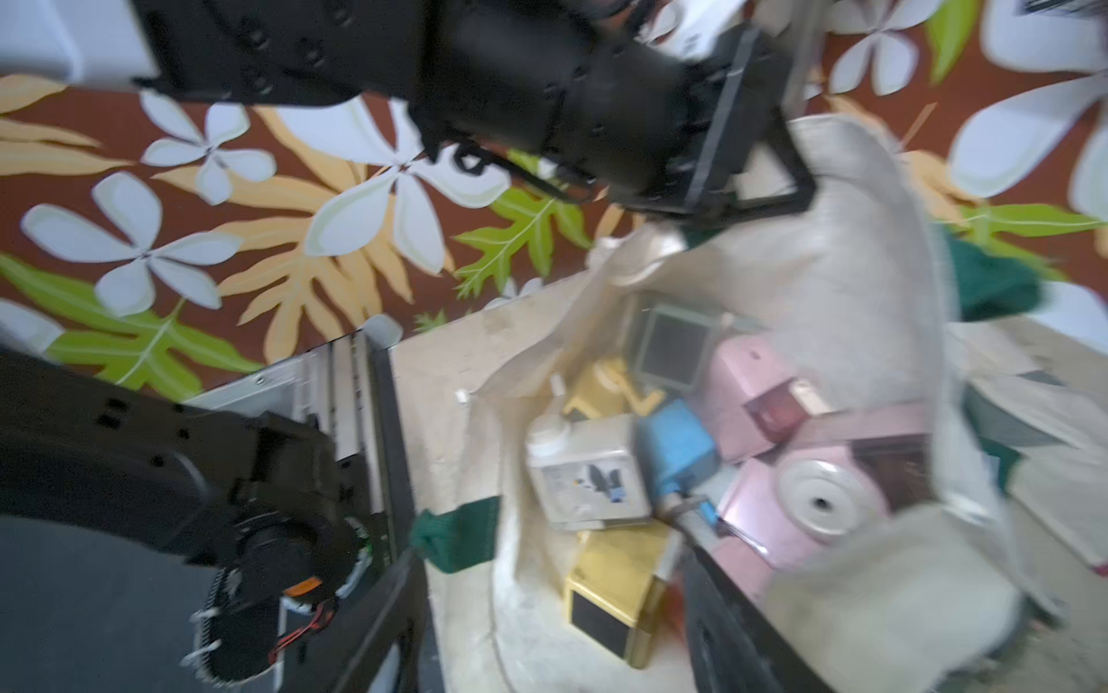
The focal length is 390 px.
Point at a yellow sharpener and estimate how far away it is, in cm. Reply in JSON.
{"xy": [617, 581], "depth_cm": 25.3}
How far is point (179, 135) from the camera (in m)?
0.36
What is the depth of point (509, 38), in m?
0.14
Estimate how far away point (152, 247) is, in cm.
39.6
